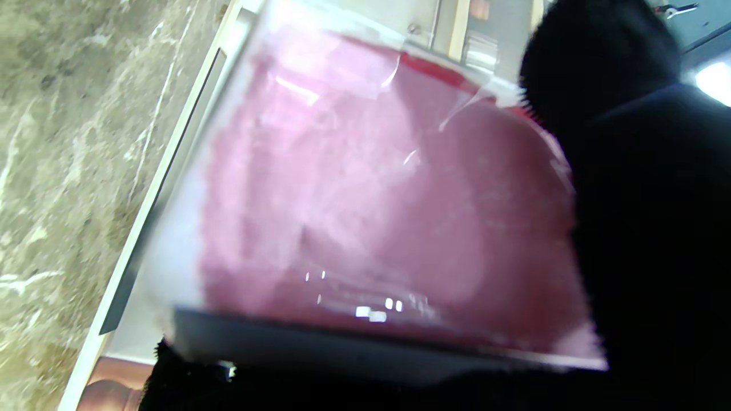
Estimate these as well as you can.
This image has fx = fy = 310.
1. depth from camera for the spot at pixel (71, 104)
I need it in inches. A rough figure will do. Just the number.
9
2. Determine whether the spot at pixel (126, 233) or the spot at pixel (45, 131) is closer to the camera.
spot at pixel (45, 131)
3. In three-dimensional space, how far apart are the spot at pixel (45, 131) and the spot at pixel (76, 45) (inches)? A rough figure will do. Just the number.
3
